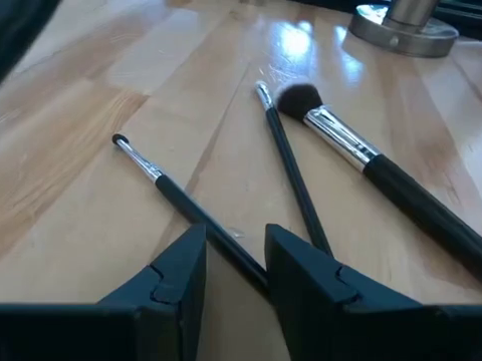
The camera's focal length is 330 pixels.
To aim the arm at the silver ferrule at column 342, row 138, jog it 0.058 metres right and 0.020 metres up.
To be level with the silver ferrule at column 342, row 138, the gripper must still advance 0.067 metres.
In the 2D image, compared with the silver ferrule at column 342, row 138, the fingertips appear lower.
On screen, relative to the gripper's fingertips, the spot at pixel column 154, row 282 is lower.
